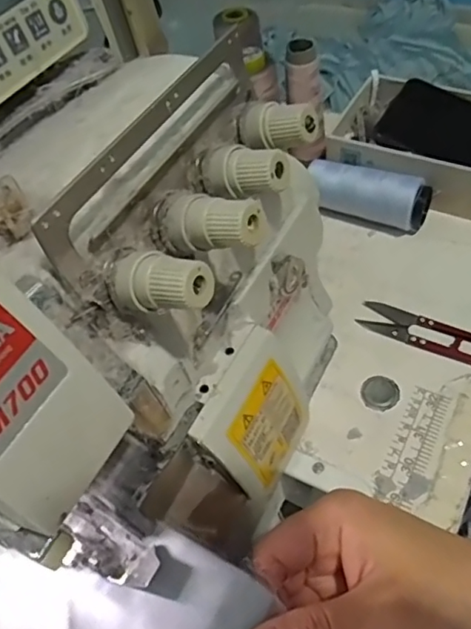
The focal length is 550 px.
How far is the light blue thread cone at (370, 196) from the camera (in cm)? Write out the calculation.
Opposite edges: (307, 168), (431, 196)
Actual span ~ 11.0 cm
Apparent span = sqrt((431 - 307)**2 + (196 - 168)**2) = 127 px
Distance = focal length * actual span / apparent span = 550 * 11.0 / 127 = 47.6 cm
